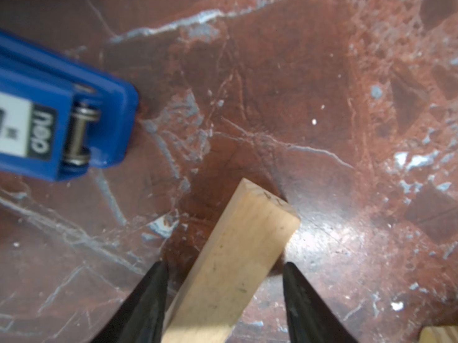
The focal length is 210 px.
If you ran np.fliplr on the photo, which side would the blue stapler at (27, 77) appear on, right or left?
A: left
B: right
=> B
If the image were rotated 180 degrees in its own plane, which side of the blue stapler at (27, 77) would the block at (252, 222) be on, right or left?
A: left
B: right
=> A
First claim: the blue stapler at (27, 77) is closer to the camera than the block at (252, 222). Second claim: the block at (252, 222) is closer to the camera than the blue stapler at (27, 77). Which should be accepted, the second claim or the first claim?
A: the second claim
B: the first claim
=> B
A shout from the camera bounces off each object. Which of the blue stapler at (27, 77) or the block at (252, 222) sends its echo back quicker?
A: the block
B: the blue stapler
=> B
